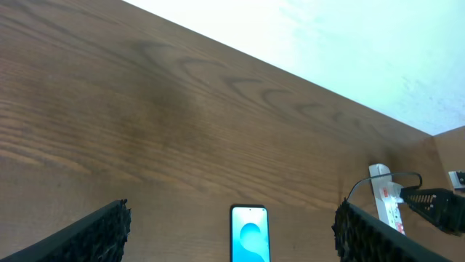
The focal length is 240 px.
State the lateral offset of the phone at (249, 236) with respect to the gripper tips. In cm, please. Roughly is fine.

Close to 3 cm right.

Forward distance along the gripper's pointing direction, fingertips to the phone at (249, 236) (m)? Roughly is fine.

The phone at (249, 236) is 0.22 m ahead.

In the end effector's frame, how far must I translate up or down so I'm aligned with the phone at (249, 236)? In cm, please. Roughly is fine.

You'd move 27 cm down.

